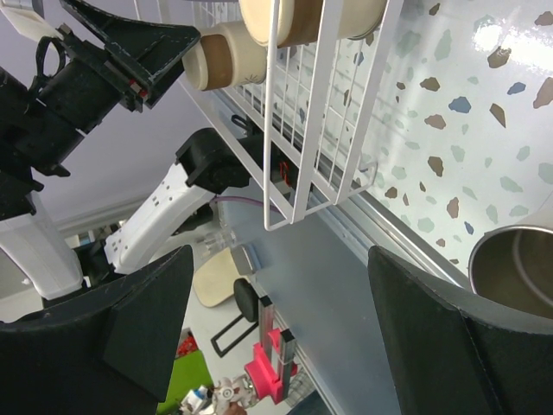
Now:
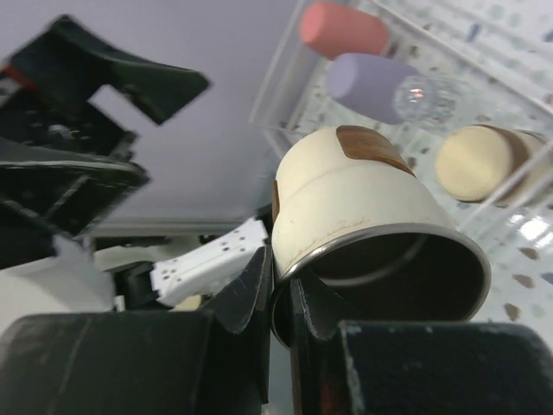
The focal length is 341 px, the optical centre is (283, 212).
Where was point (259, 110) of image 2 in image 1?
hidden
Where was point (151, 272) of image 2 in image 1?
[104, 248]
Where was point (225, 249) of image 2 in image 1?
[157, 203]
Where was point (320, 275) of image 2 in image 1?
moved
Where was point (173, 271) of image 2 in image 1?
[120, 240]
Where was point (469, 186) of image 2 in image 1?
[267, 20]
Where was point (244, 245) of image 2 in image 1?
[171, 194]
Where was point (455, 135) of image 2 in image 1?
out of view
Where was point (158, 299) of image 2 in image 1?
[115, 270]
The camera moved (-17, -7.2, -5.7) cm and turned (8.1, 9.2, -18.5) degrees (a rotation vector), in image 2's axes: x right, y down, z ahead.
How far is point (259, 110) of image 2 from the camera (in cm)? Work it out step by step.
Match in image 1: hidden, so can't triangulate
Depth by eye ≈ 70.0 cm
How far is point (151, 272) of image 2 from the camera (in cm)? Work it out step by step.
Match in image 1: (104, 248)
Lens distortion: small
With the camera's turn undone = (104, 248) rotated by (-8.1, -9.2, 18.5) degrees = (14, 227)
Shift in x = 14 - 151 = -137 px
Pixels from centre = 14 - 283 = -269 px
Depth = (focal length × move right - pixels from centre × move ahead) / shift = (341 × (-17) - (-269) × (-5.7)) / (-137) = (-5797 - 1533.3) / (-137) = -7330.3 / (-137) = 53.5 cm
